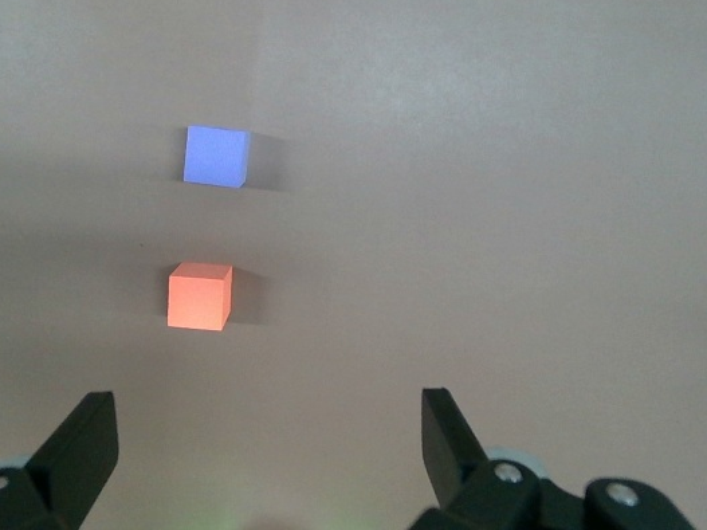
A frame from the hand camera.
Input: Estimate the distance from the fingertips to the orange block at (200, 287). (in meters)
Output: Roughly 0.425 m.
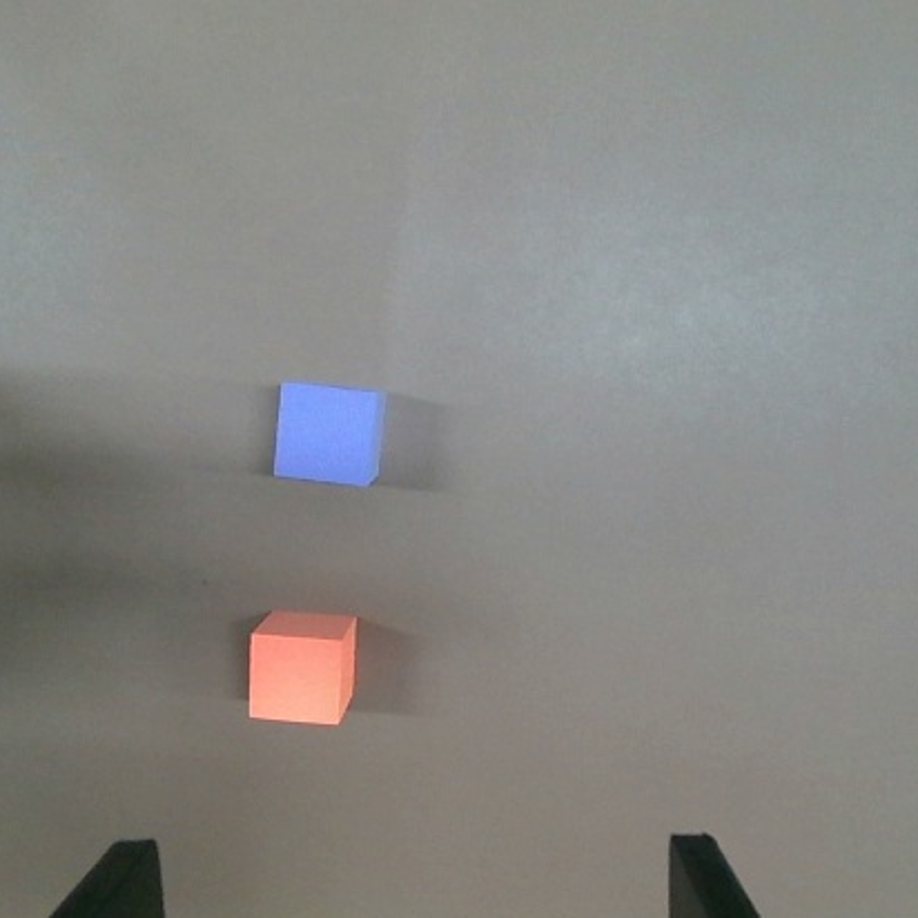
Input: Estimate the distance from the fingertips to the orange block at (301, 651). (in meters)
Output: Roughly 0.420 m.
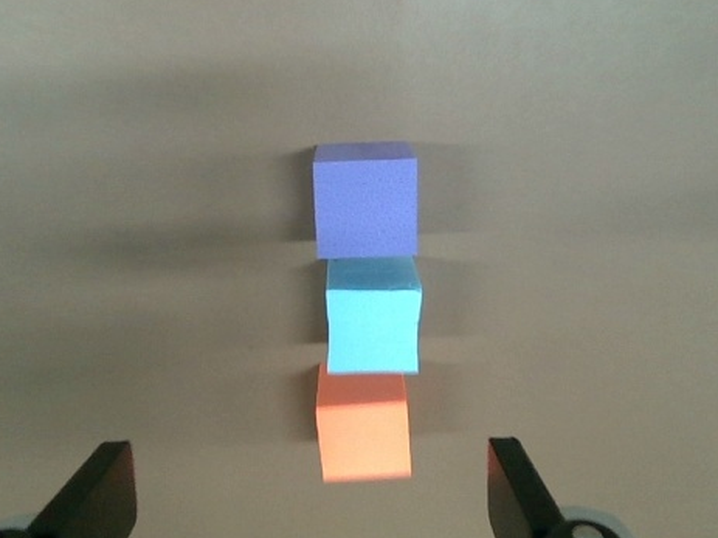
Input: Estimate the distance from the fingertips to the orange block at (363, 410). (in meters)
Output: Roughly 0.244 m.
